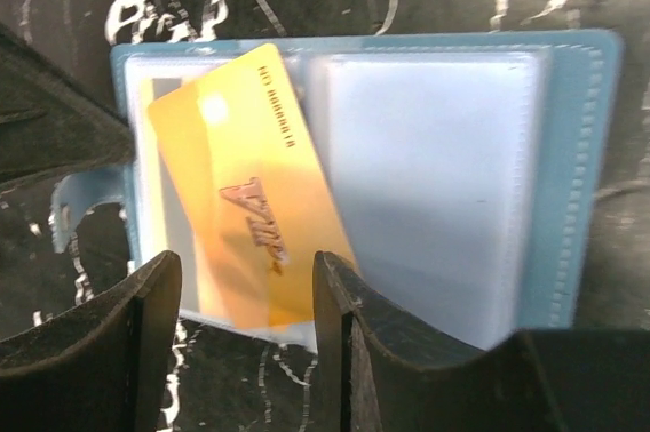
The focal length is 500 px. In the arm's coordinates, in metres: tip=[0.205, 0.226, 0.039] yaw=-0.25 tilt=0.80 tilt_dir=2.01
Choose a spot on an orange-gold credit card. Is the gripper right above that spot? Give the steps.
Orange-gold credit card: at (230, 125)
Spot straight below the gripper: (269, 247)
Error right in the image ≈ -0.013 m
Error up in the image ≈ 0.039 m
Image right, in the arm's axes = (cos(yaw), sin(yaw)) = (cos(-0.25), sin(-0.25)) = (0.969, -0.247)
Image up, in the arm's axes = (-sin(yaw), cos(yaw)) = (0.247, 0.969)
Move = error right × image right + error up × image up = -0.013 × (0.969, -0.247) + 0.039 × (0.247, 0.969) = (-0.003, 0.041) m
New position = tip + move = (0.205, 0.226) + (-0.003, 0.041) = (0.202, 0.267) m
Length of the move = √((-0.003)² + 0.041²) = 0.041 m
Lined up (within 0.02 m)? 0.041 ≥ 0.02, so no
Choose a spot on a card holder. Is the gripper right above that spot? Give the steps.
Card holder: at (459, 119)
Spot straight below the gripper: (269, 247)
Error right in the image ≈ 0.053 m
Error up in the image ≈ 0.043 m
Image right, in the arm's axes = (cos(yaw), sin(yaw)) = (cos(-0.25), sin(-0.25)) = (0.969, -0.247)
Image up, in the arm's axes = (-sin(yaw), cos(yaw)) = (0.247, 0.969)
Move = error right × image right + error up × image up = 0.053 × (0.969, -0.247) + 0.043 × (0.247, 0.969) = (0.062, 0.029) m
New position = tip + move = (0.205, 0.226) + (0.062, 0.029) = (0.267, 0.255) m
Length of the move = √(0.062² + 0.029²) = 0.068 m
Lined up (within 0.02 m)? 0.068 ≥ 0.02, so no
